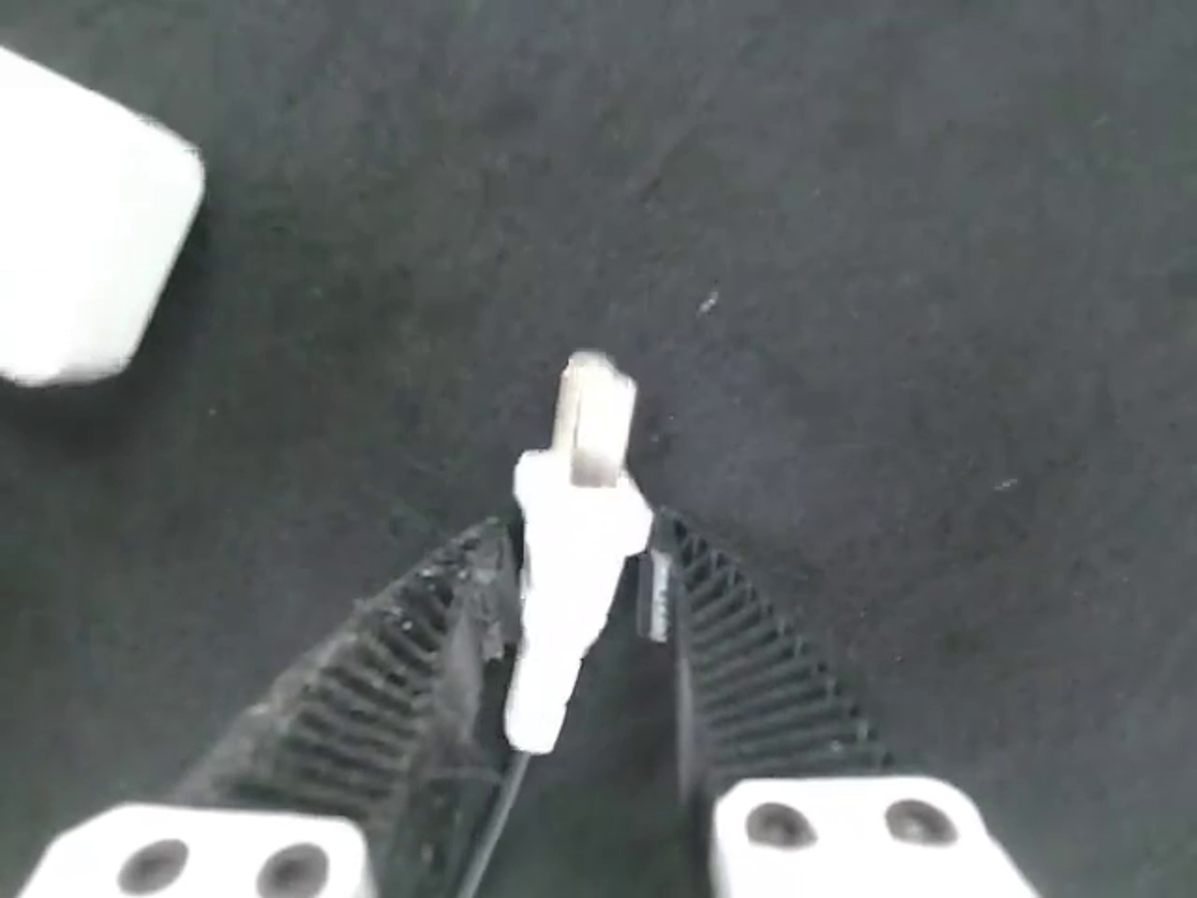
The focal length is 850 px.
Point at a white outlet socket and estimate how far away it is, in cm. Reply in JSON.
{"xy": [85, 225], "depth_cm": 8.9}
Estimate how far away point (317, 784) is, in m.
0.076
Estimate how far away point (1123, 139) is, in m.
0.131
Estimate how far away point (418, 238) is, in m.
0.116
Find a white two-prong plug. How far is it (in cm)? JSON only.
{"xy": [565, 564], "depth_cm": 10.5}
